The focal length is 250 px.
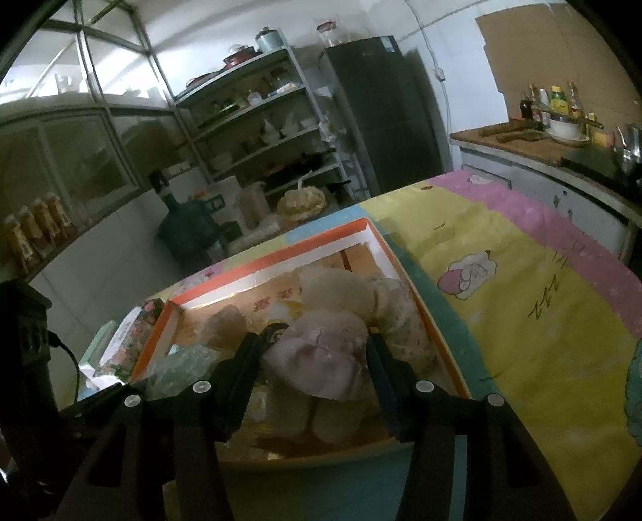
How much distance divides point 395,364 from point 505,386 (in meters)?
0.09

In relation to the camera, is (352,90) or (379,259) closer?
(379,259)

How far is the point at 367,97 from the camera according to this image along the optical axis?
136.8 cm

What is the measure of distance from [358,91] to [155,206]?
1.46 meters

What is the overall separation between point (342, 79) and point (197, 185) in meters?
1.25

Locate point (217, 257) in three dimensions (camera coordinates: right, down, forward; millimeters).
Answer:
(-426, -68, 1006)

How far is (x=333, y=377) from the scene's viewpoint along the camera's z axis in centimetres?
10.4

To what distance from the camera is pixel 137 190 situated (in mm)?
972

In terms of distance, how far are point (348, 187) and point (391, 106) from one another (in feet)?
2.53

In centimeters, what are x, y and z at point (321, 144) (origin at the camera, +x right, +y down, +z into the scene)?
(4.0, -110.4, 191.0)

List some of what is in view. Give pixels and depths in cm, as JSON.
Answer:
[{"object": "plush", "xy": [321, 360], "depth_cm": 10.9}]

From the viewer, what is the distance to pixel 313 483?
0.353 feet

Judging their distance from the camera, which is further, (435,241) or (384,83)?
(384,83)

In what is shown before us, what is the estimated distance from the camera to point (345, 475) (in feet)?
0.35

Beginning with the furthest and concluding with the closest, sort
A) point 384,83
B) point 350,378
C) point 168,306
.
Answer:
point 384,83 > point 168,306 > point 350,378

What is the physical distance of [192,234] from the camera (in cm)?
95.6

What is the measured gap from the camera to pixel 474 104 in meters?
1.06

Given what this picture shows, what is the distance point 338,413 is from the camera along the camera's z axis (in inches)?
4.12
